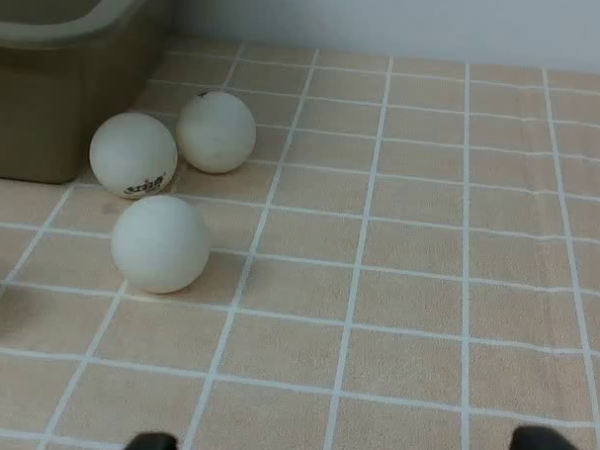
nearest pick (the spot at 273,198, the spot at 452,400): The spot at 452,400
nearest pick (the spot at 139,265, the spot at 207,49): The spot at 139,265
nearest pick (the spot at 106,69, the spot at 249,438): The spot at 249,438
